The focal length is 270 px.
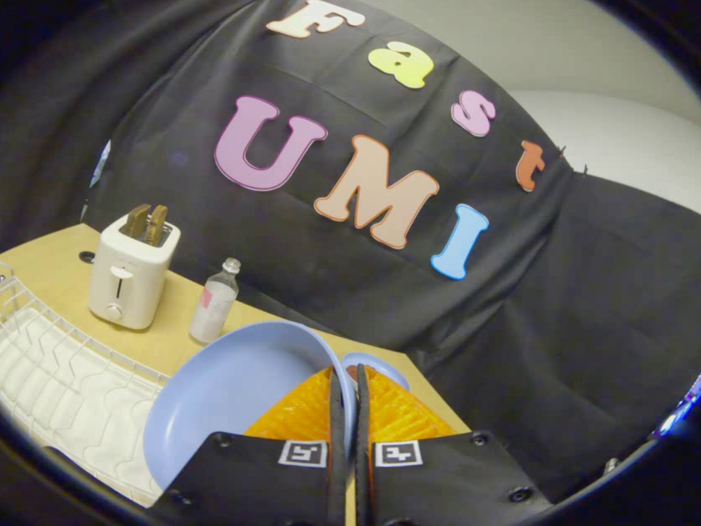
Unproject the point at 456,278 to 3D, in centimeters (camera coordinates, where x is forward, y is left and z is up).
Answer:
(98.3, -40.3, -7.0)

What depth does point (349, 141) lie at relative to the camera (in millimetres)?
789

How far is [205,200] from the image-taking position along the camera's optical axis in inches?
28.23

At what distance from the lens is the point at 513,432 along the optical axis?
2.343 ft

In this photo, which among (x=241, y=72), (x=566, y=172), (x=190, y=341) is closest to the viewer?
(x=190, y=341)

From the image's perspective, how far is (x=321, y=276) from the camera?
861mm

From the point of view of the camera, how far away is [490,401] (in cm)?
87.2

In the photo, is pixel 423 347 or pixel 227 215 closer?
pixel 227 215

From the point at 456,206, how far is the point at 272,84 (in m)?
0.82

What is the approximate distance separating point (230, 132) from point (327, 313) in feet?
2.44

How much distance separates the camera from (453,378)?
1.04m

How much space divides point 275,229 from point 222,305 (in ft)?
1.36

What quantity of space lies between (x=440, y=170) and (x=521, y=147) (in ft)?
1.76

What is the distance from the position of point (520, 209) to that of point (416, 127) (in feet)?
2.08

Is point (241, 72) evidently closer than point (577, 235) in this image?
Yes

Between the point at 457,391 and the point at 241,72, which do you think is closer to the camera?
the point at 241,72

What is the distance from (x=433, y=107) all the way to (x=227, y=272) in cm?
95.9

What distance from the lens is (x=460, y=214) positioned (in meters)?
0.94

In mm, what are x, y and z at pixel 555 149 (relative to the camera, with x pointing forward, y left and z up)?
(1043, -1123, 710)

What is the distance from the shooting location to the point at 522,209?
1.04 meters

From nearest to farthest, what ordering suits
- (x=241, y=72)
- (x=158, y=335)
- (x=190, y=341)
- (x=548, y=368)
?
(x=158, y=335)
(x=190, y=341)
(x=241, y=72)
(x=548, y=368)

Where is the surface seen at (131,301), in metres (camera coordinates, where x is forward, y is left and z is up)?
(0.330, 0.354, -0.072)

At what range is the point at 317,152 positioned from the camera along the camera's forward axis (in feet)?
2.54
